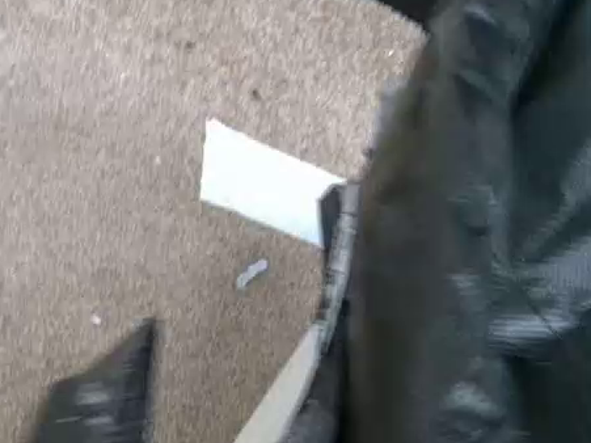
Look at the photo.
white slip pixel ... [264, 184]
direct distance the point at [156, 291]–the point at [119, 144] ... 3.1 in.
